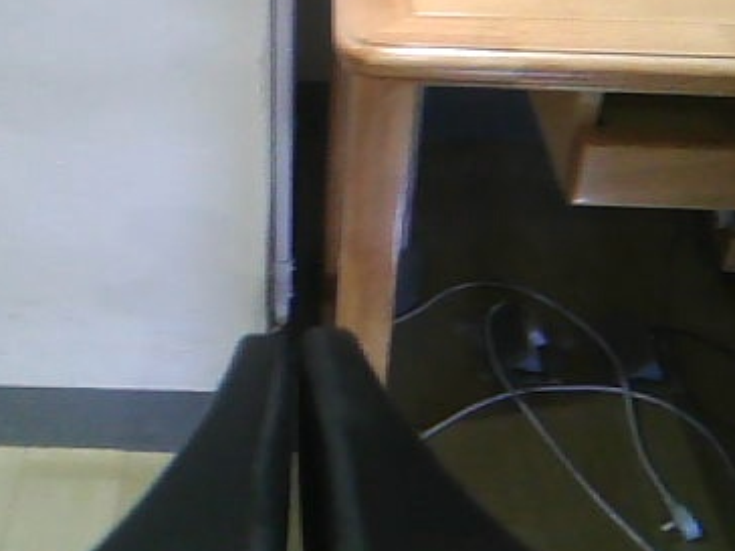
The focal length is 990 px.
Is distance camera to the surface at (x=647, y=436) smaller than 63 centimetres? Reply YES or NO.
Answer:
NO.
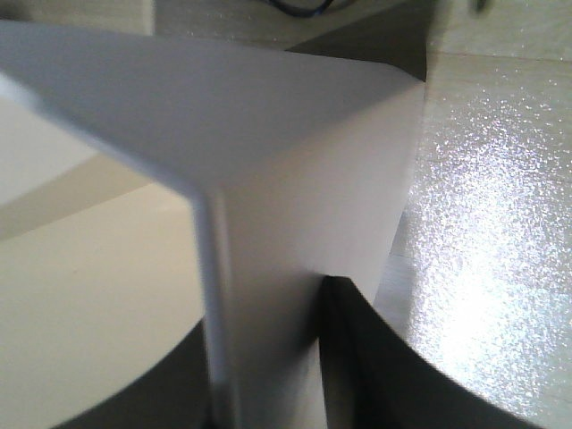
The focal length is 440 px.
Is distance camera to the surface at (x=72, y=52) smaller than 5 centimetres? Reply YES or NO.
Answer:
NO.
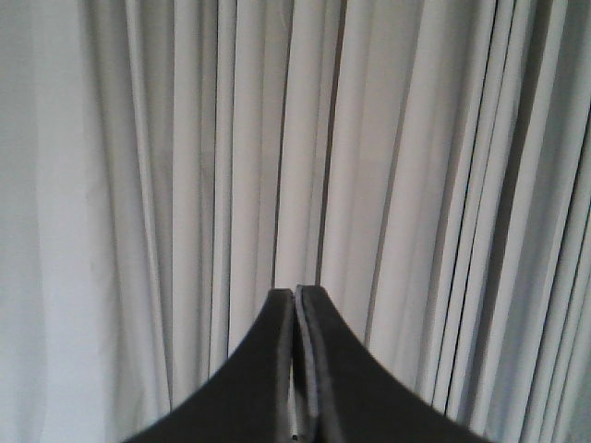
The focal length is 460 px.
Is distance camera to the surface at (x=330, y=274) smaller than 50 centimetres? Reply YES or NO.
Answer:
NO.
